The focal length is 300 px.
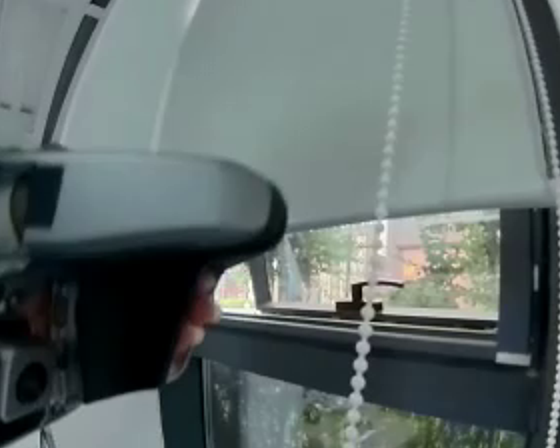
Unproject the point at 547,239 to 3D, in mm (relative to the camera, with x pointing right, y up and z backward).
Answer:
(234, 0, -206)

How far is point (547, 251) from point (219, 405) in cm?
81.5

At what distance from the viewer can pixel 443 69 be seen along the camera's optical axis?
0.25 m

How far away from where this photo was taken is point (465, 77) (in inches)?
9.27

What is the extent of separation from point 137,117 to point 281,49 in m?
0.45

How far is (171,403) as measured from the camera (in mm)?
662

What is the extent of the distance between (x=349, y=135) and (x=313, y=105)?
7.7 centimetres

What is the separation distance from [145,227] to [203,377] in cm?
76.7

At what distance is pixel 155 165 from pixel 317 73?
33.8 centimetres

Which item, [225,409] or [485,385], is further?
[225,409]

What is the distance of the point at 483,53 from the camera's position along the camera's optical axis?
22.9 centimetres

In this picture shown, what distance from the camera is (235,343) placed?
0.51 meters

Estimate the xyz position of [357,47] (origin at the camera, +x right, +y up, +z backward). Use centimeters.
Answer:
(7.9, 20.9, -33.7)

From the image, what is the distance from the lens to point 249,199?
0.10m

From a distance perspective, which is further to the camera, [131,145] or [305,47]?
[131,145]

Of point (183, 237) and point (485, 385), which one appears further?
point (485, 385)

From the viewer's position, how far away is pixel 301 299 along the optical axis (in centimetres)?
75.8

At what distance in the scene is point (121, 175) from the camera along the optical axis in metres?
0.09

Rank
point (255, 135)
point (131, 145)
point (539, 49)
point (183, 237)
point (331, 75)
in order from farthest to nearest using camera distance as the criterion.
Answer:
1. point (131, 145)
2. point (255, 135)
3. point (331, 75)
4. point (539, 49)
5. point (183, 237)

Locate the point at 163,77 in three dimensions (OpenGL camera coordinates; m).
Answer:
(-0.308, 0.386, -0.794)

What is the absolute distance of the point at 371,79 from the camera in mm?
310

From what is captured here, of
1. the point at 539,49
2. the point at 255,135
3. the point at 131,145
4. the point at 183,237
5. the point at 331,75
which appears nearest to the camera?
the point at 183,237
